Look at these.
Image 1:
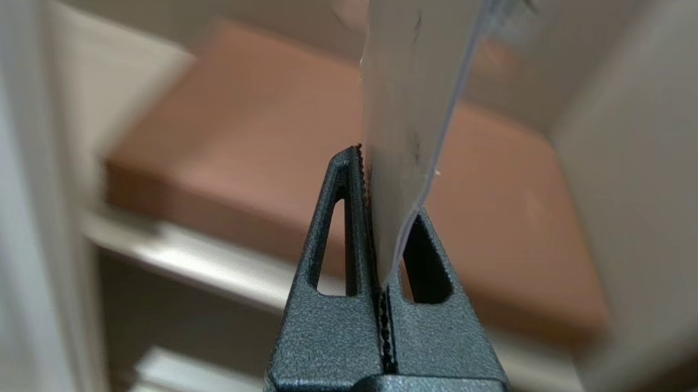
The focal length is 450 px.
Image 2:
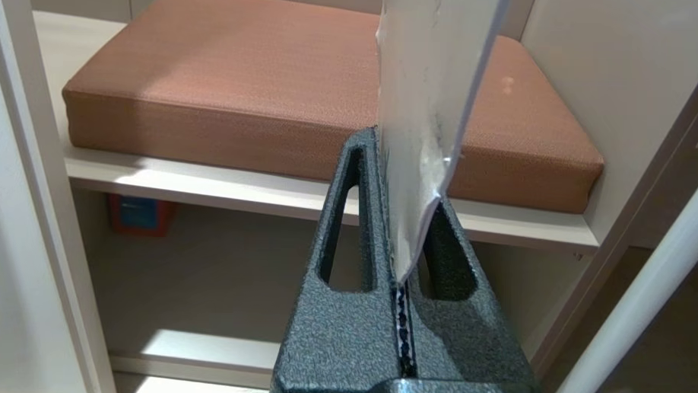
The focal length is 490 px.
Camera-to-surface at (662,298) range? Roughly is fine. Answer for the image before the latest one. 54 cm
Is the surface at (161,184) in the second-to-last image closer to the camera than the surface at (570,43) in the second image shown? yes
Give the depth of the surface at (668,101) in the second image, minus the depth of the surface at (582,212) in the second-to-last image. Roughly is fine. -21 cm
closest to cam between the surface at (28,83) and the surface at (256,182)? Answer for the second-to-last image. the surface at (28,83)
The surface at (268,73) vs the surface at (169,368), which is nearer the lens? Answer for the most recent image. the surface at (268,73)
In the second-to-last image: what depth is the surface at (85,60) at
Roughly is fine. 75 cm
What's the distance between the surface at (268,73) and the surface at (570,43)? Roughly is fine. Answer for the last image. 47 cm
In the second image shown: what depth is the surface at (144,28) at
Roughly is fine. 70 cm
